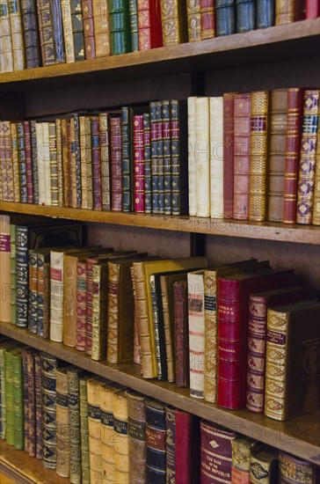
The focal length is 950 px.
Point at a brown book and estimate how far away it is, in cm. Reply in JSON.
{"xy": [276, 154], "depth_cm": 159.7}
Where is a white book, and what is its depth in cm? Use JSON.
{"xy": [216, 157], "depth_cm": 167.7}
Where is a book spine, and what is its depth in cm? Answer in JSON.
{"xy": [292, 154], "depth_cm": 156.0}
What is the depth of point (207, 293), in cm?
168.3
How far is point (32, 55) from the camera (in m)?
1.972
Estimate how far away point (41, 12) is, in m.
1.931
